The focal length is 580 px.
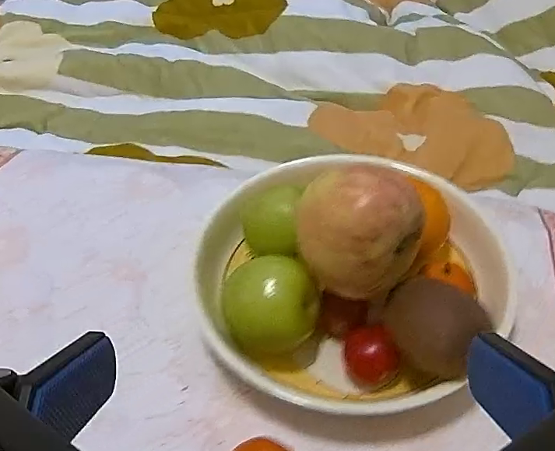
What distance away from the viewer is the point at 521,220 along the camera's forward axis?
16.19 inches

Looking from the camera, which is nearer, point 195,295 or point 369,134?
point 195,295

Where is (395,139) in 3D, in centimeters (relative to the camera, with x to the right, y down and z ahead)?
(15.8, -11.5, 76.5)

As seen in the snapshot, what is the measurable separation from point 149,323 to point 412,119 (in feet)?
1.826

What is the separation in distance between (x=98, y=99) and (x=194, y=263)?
23.90 inches

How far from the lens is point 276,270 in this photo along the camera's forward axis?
0.312 metres

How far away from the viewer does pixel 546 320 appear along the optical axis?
34.8 centimetres

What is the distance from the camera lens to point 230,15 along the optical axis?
0.955 metres

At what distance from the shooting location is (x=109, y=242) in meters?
0.402

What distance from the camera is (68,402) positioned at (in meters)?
0.106

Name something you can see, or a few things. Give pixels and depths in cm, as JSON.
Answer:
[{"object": "bowl", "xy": [500, 268], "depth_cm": 34.4}]

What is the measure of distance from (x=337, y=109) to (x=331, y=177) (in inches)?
21.01

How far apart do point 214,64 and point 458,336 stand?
0.709 meters

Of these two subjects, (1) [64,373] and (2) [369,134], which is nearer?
(1) [64,373]

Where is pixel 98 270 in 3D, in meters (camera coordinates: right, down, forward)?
(-0.122, 0.031, 0.384)

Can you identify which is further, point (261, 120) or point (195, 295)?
point (261, 120)

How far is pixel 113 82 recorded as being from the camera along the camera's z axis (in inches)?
34.35

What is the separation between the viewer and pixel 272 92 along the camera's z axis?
84.5cm
